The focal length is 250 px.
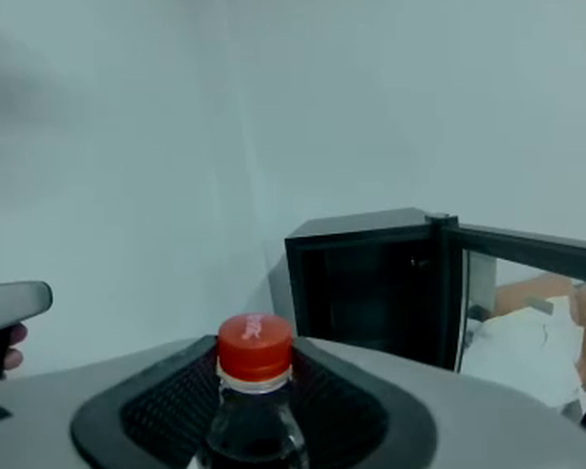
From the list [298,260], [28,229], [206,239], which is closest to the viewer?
[28,229]

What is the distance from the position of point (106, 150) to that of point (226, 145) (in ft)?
1.586

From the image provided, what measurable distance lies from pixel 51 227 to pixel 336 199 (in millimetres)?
812

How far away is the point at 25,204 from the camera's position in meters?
0.288

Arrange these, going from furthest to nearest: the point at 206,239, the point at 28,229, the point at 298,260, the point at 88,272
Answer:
the point at 206,239, the point at 298,260, the point at 88,272, the point at 28,229

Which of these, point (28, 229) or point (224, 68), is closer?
point (28, 229)

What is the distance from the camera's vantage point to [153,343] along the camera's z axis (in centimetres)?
54.5

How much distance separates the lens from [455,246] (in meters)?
0.457

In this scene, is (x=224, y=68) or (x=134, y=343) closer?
(x=134, y=343)

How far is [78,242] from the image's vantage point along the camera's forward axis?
0.389 m

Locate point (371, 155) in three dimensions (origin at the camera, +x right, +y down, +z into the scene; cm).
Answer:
(27.5, -26.9, 83.2)

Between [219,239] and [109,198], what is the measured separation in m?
0.468

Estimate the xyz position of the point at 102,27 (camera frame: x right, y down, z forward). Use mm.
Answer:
(-496, -569, 423)

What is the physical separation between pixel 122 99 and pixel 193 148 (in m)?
0.313

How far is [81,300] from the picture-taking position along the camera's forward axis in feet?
1.250

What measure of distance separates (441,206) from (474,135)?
27.9 cm

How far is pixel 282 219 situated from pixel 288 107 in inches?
16.40

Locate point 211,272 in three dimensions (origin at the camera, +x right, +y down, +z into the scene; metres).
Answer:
(-0.282, 0.135, 0.831)

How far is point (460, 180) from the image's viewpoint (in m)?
0.789

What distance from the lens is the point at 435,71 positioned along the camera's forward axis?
747mm

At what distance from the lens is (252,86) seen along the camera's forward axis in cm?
86.2

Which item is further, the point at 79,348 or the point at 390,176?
the point at 390,176

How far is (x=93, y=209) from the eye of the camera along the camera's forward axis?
0.428m
